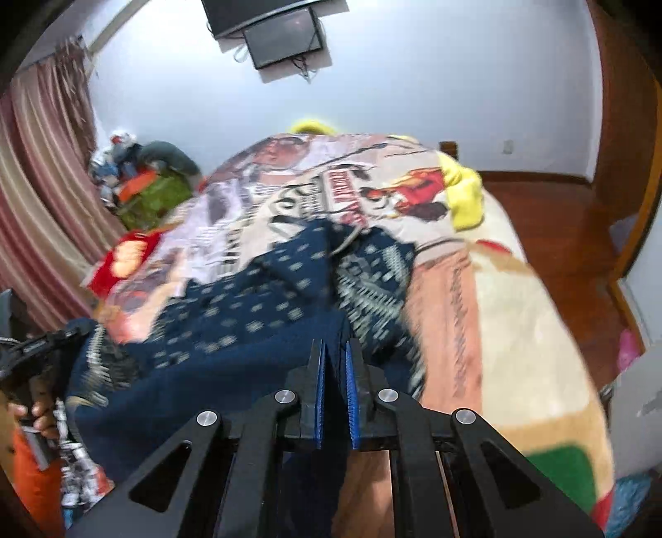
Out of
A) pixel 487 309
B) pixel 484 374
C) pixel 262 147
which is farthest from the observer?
pixel 262 147

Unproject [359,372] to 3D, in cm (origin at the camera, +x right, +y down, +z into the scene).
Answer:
(1.0, 3.5, 9.0)

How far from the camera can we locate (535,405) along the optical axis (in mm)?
148

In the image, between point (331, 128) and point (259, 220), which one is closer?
point (259, 220)

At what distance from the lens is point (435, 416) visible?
0.07 meters

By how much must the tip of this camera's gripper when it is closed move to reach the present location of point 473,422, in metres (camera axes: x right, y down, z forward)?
(0.041, 0.007, -0.070)

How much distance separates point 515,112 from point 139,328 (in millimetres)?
2012

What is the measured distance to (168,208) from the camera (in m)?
1.43

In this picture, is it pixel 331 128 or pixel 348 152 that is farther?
pixel 331 128

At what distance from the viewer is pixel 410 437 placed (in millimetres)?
57

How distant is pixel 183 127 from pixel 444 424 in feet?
6.51

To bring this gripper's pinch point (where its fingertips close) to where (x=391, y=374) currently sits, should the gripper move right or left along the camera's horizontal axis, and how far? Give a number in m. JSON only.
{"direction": "right", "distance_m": 0.046}

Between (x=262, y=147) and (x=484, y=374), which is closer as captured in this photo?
(x=484, y=374)

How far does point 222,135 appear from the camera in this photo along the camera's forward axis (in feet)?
4.53

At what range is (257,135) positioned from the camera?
1392 mm

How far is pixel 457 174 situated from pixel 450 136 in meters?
1.16

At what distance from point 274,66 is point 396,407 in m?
1.63

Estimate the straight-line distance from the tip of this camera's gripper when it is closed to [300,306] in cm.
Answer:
14.2

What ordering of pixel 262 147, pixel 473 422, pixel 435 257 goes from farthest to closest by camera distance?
pixel 262 147, pixel 435 257, pixel 473 422

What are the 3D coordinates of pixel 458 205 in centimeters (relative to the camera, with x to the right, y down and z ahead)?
(22.3, -13.1, 40.3)

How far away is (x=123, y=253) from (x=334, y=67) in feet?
4.44

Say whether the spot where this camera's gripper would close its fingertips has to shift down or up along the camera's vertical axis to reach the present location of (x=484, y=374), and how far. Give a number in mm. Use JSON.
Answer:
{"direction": "down", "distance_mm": 45}

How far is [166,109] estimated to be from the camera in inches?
46.51

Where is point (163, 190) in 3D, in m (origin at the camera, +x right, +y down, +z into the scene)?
(-1.172, -0.614, 1.386)

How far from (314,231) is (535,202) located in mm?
1603

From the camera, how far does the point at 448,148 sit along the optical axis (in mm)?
768

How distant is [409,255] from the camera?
0.28 m
